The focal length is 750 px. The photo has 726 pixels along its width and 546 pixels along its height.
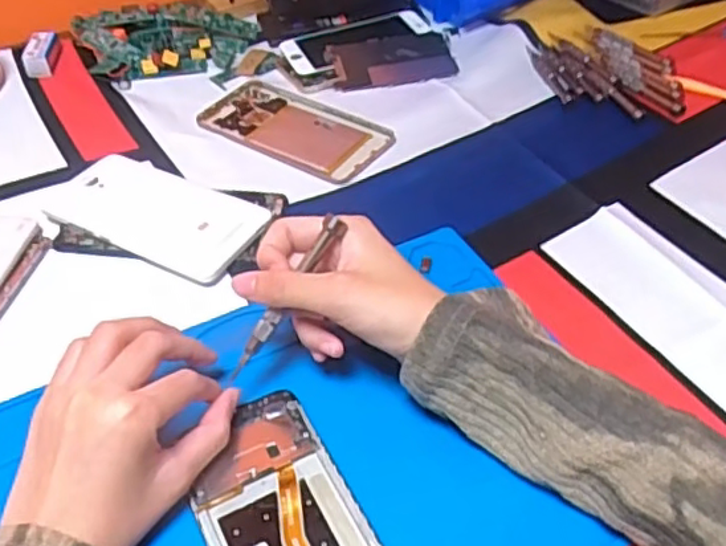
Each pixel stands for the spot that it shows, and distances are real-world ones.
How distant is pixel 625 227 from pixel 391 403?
208 mm

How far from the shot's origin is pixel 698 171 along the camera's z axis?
53.9cm

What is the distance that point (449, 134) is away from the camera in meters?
0.59

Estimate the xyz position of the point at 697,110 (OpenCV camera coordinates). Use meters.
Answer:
(0.263, -0.128, 0.590)

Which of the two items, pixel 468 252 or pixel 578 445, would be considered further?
pixel 468 252

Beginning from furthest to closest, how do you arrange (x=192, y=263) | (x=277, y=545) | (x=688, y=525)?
1. (x=192, y=263)
2. (x=277, y=545)
3. (x=688, y=525)

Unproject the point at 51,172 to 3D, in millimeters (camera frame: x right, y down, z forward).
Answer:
(-238, -76, 572)

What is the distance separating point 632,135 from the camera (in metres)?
0.57

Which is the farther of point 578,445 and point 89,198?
point 89,198

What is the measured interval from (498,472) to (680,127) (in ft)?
1.12

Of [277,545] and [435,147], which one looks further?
[435,147]

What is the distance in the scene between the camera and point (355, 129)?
1.938ft

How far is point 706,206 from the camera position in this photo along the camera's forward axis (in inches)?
20.17

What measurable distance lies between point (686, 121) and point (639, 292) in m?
0.20

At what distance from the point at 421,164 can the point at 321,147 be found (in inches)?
3.08

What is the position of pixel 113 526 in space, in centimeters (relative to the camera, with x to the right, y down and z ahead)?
(-10.8, 11.0, 32.4)

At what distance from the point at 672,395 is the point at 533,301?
97 millimetres

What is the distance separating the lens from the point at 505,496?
36.8 centimetres

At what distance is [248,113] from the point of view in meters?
0.62

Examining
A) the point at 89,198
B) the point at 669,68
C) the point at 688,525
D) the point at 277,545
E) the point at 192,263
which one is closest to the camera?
the point at 688,525

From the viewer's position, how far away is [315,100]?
2.053 feet

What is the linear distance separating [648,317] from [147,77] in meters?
0.47

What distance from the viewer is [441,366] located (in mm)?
356
